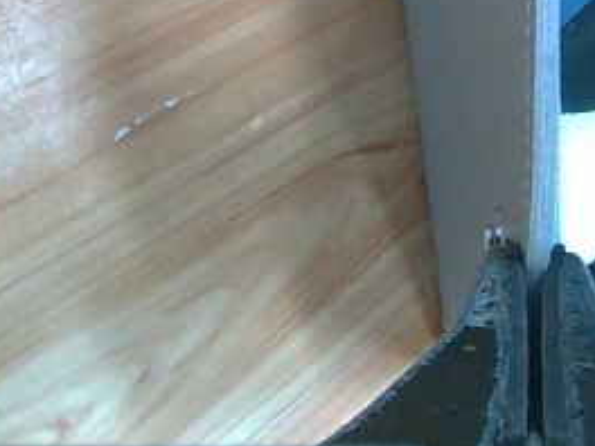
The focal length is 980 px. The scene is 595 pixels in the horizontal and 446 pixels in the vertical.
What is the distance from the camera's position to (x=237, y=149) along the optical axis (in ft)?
0.608

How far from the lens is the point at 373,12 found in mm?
198

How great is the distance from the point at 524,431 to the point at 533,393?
1.2cm

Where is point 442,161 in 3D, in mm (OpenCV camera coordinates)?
(30, -13, 202)

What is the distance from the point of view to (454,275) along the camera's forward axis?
0.694 feet

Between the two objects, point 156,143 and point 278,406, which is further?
point 278,406

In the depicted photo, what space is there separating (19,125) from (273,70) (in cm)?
4.6

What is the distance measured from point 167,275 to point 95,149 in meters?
0.026

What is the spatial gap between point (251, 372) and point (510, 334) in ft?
0.313

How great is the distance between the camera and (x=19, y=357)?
0.169 metres

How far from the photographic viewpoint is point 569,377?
0.305ft

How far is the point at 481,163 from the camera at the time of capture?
0.617 ft

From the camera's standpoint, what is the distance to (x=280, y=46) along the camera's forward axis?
0.187m

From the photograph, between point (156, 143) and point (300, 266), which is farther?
point (300, 266)

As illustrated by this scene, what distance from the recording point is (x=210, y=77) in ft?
0.589

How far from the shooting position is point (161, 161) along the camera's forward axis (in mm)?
177

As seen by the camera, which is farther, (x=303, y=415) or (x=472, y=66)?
(x=303, y=415)

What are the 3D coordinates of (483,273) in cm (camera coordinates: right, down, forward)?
(2.5, 0.7, 13.2)

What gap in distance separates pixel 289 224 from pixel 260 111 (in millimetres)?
23

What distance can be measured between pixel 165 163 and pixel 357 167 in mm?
41

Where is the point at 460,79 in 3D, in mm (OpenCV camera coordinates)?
(31, -28, 187)
